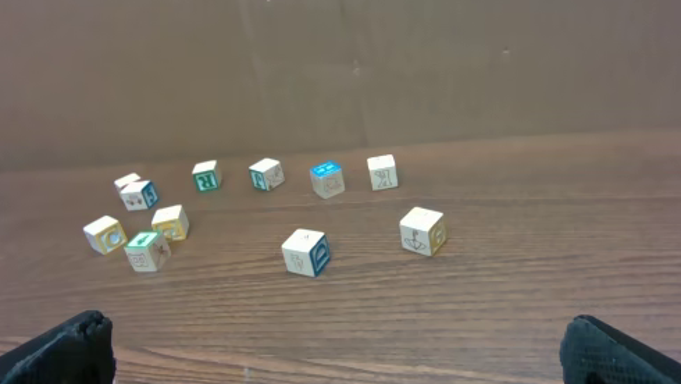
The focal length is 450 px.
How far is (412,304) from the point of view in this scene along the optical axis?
0.36 metres

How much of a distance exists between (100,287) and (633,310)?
1.553 ft

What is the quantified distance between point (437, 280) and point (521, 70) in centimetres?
32.1

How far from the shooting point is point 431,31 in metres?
0.56

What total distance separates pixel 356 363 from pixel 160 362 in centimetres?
15.6

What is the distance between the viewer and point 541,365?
0.29 m

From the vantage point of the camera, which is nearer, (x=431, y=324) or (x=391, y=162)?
(x=431, y=324)

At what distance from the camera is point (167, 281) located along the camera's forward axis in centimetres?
45.0

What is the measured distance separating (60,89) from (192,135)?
10.18 inches

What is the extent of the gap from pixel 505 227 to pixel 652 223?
123 millimetres

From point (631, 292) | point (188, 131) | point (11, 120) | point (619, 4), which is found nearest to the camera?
point (631, 292)

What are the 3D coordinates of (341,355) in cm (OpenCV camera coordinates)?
(0.1, 11.7, 33.0)

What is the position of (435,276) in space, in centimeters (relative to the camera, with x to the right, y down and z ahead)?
(8.1, 7.1, 38.4)

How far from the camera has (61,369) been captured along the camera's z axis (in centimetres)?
8.0

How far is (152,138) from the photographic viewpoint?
764 mm

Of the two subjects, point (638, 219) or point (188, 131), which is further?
point (188, 131)

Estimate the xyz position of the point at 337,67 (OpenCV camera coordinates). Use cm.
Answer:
(-0.4, -17.1, 61.2)

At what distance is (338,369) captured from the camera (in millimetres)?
320

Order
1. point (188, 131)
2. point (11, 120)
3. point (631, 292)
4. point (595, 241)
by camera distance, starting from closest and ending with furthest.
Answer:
1. point (631, 292)
2. point (595, 241)
3. point (188, 131)
4. point (11, 120)

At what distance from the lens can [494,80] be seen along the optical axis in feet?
1.86

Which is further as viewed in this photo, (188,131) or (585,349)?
(188,131)

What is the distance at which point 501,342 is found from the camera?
31.2 cm

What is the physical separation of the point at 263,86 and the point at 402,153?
22.5 cm
